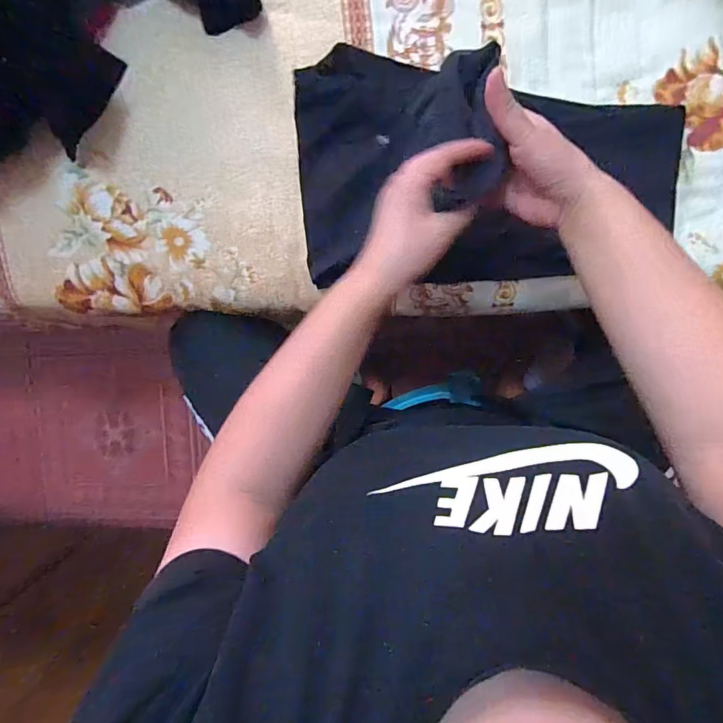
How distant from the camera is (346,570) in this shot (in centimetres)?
22.6

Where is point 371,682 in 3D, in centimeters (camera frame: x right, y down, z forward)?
(0.4, 13.1, 18.4)

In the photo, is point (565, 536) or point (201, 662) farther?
point (565, 536)

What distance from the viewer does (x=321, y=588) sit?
22.1 cm

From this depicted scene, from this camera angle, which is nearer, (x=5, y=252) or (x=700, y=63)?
(x=700, y=63)

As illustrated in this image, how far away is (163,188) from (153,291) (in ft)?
0.392

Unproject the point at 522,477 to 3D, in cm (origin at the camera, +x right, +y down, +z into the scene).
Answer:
(9.4, 6.8, 26.4)

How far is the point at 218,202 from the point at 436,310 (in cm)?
28.3

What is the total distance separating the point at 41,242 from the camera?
540mm

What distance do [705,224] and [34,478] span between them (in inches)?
55.40

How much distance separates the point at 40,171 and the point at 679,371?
0.653m

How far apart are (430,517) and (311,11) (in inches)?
20.93

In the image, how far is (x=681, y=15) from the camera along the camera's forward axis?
464 millimetres

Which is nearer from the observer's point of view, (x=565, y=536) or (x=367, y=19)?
(x=565, y=536)

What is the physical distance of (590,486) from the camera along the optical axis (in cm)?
25.0

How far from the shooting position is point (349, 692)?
0.181 meters

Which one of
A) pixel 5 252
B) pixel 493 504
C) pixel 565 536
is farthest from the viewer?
pixel 5 252

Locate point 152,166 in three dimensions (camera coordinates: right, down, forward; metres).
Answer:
(-0.242, -0.225, 0.522)

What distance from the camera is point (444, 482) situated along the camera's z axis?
268mm

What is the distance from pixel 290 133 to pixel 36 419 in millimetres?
989

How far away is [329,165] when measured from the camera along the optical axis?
18.59 inches

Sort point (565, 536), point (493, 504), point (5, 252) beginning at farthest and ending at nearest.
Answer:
point (5, 252) → point (493, 504) → point (565, 536)

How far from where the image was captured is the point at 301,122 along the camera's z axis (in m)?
0.482
